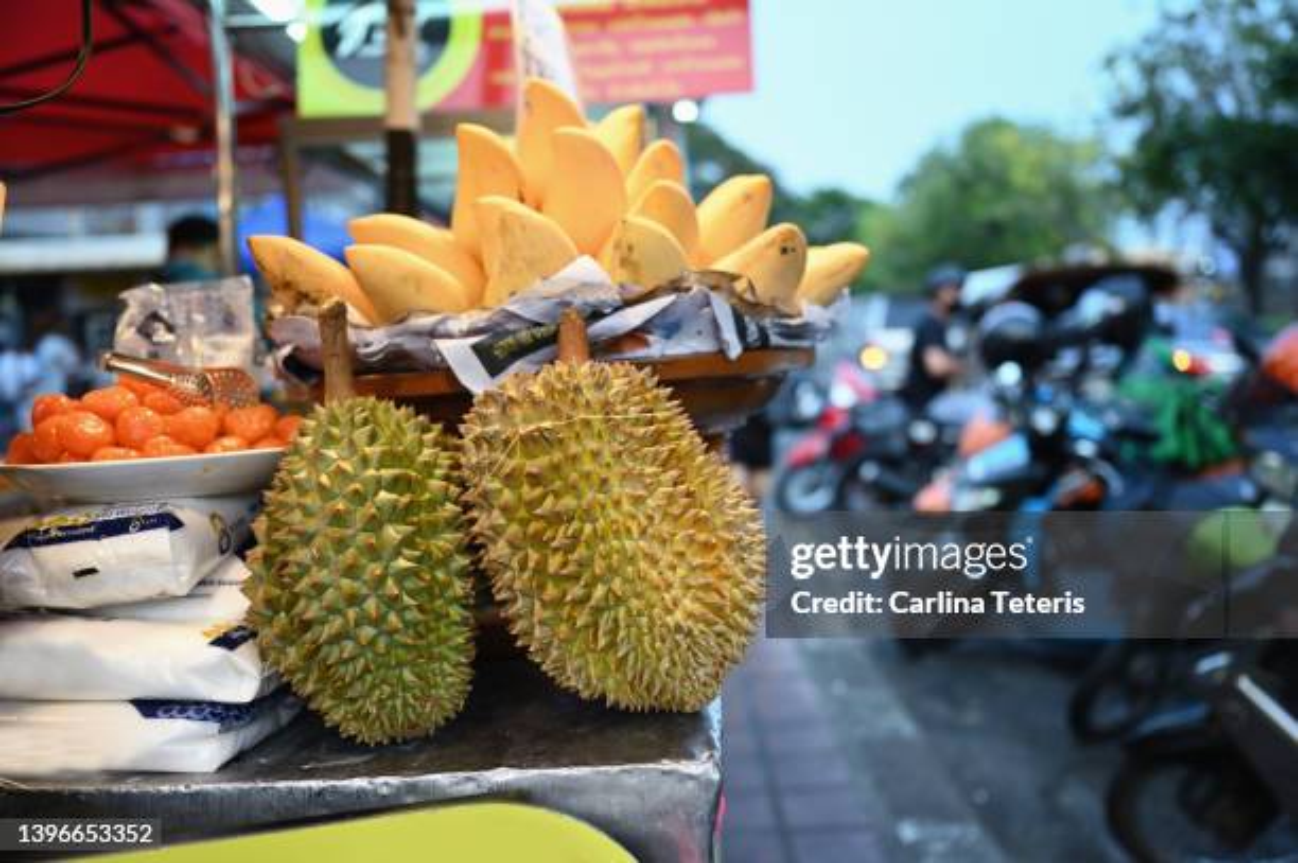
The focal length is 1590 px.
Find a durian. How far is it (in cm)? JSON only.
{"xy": [365, 573], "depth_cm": 114.3}
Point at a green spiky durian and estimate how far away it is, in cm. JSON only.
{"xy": [611, 533], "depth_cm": 115.6}
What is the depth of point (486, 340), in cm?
129.9
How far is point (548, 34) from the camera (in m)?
1.60
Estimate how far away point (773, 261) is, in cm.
138.6
